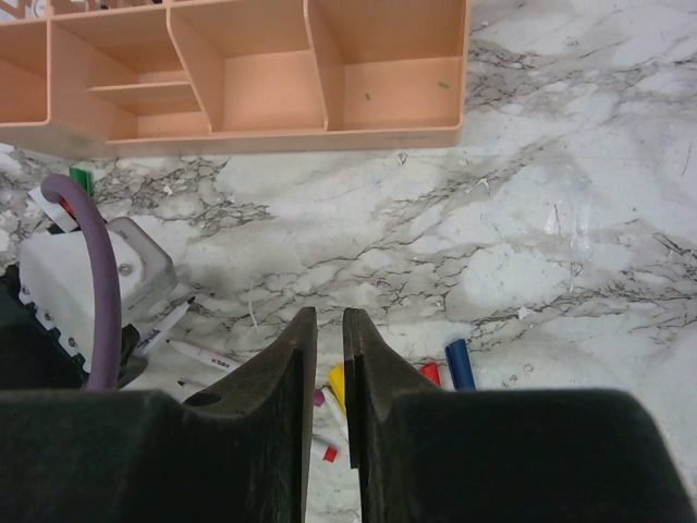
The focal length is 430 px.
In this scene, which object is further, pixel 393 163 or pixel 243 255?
pixel 243 255

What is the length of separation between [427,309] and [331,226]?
0.090m

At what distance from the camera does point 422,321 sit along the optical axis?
298 millimetres

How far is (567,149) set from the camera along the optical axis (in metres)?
0.277

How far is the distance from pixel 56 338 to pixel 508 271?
0.883 ft

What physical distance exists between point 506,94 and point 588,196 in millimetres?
86

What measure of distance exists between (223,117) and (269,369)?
9.79 inches

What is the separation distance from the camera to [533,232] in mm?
282

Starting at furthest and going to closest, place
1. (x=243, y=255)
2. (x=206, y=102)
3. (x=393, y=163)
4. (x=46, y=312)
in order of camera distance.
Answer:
1. (x=243, y=255)
2. (x=393, y=163)
3. (x=206, y=102)
4. (x=46, y=312)

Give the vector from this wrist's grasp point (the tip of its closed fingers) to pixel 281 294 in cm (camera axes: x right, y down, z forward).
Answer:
(-4.4, 0.5, 16.9)

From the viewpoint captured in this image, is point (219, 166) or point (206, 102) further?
point (219, 166)

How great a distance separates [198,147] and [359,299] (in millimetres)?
159

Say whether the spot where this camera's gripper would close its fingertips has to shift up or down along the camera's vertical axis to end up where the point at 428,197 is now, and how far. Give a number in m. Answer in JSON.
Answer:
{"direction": "up", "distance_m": 0.063}

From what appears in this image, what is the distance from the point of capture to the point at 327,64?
257 millimetres

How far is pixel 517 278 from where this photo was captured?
28.4cm

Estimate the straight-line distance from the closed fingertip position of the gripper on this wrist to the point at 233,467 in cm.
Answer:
10.0

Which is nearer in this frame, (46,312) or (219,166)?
(46,312)

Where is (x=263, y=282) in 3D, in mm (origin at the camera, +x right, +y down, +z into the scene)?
(-65, 14, 321)

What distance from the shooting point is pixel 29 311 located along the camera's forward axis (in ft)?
0.737

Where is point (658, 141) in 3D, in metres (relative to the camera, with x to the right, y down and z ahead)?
(0.193, -0.077, 0.266)

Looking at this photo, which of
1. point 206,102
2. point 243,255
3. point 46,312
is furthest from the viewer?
point 243,255

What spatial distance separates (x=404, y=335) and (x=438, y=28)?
0.196 meters

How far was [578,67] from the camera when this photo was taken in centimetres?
27.4

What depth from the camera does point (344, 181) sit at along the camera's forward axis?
0.307 metres

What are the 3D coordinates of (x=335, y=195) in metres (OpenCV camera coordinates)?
(-0.010, -0.049, 0.308)

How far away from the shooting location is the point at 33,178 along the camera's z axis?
0.362 meters

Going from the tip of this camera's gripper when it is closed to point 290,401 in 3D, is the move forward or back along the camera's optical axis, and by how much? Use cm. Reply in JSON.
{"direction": "back", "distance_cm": 7.2}
